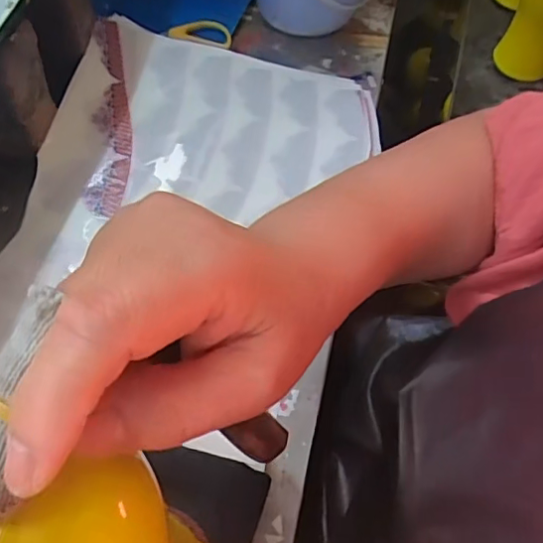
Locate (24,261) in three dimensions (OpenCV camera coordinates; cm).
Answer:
(-19.1, -0.8, 42.6)

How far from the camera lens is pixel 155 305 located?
0.450ft

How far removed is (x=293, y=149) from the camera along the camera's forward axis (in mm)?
513

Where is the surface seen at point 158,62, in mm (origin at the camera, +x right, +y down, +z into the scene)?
(-111, -205, 545)

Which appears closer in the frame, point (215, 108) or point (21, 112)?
point (21, 112)

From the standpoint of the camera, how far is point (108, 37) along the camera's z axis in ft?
1.706

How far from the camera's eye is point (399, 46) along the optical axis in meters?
1.150

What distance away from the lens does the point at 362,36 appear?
603mm

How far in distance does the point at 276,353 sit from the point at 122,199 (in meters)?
0.343

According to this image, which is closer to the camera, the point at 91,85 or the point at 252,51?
the point at 91,85

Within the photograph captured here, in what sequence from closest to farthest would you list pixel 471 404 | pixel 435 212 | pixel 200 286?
pixel 200 286 < pixel 471 404 < pixel 435 212

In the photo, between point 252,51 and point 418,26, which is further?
point 418,26

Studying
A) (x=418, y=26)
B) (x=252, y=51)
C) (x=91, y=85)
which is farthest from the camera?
(x=418, y=26)

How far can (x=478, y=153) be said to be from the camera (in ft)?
1.039

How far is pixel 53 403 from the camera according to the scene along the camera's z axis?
0.416ft

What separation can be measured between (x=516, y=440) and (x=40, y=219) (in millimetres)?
382

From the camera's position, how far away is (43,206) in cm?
46.0

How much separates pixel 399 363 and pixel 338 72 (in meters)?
0.313

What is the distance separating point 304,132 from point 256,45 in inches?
4.72

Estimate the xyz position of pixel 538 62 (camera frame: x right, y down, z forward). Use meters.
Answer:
(0.308, -0.242, 0.654)

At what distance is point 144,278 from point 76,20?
416 mm

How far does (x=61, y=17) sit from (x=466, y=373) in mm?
409

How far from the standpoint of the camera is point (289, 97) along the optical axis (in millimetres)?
547
